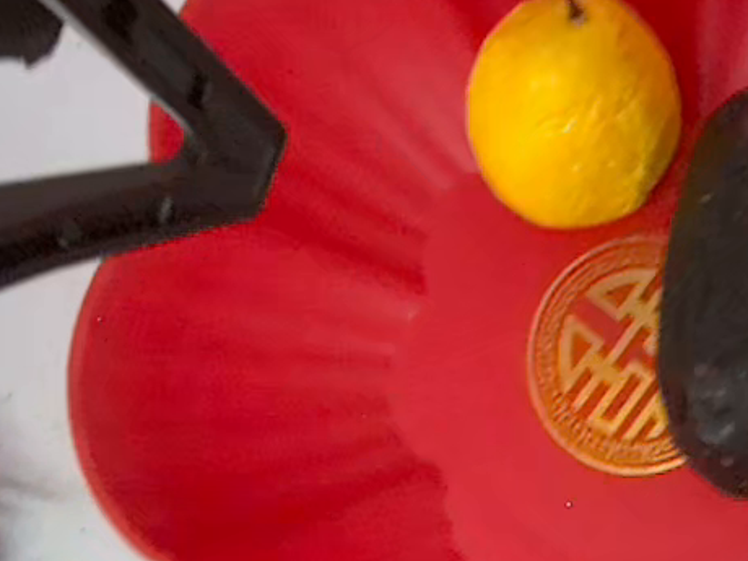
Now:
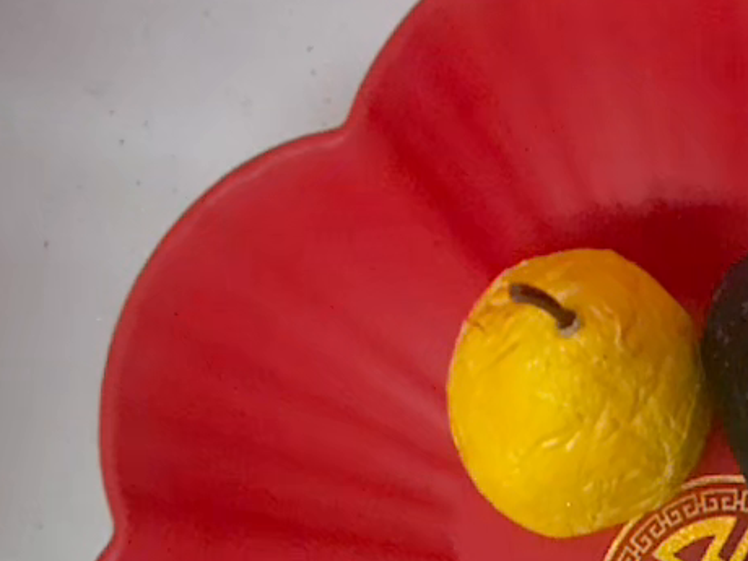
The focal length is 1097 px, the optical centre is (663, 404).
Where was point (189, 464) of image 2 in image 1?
hidden
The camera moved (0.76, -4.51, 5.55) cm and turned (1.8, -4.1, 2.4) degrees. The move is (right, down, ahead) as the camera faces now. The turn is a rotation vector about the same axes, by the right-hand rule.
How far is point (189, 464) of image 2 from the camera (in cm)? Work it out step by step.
In image 1: hidden, so can't triangulate
Depth by eye ~ 22.6 cm
